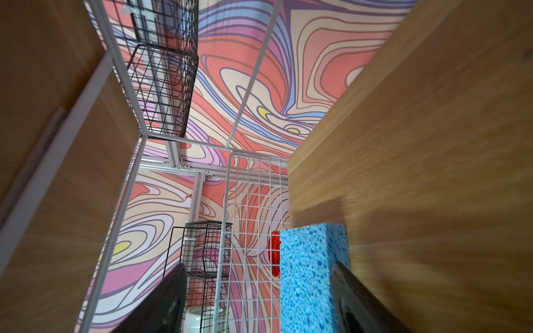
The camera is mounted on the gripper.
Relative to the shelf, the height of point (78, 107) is 152 millimeters.
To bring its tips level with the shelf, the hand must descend 57 millimeters.
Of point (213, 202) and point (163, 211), point (213, 202) is lower.
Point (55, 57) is 155 millimeters above the shelf.
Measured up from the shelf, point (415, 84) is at 0 millimeters.
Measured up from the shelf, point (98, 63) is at 154 millimeters.
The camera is 82 millimeters above the shelf.
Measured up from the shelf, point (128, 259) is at 294 millimeters.
